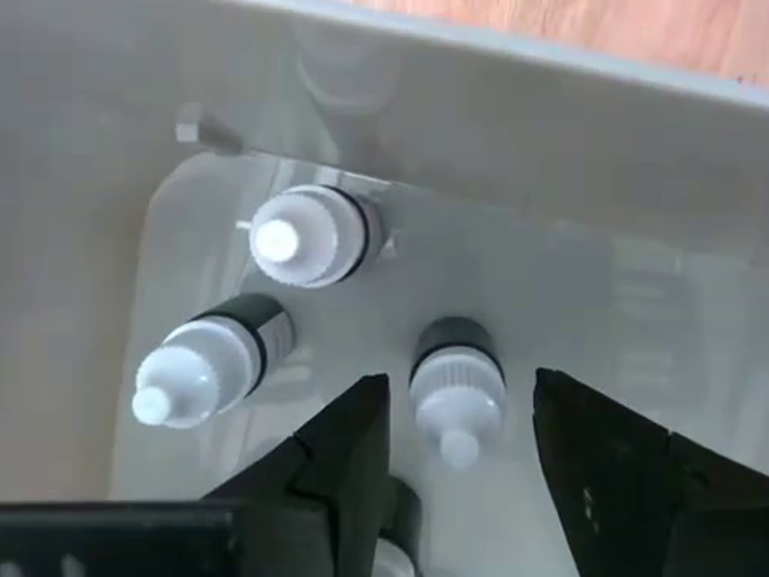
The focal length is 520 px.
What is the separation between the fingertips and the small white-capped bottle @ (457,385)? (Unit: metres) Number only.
0.03
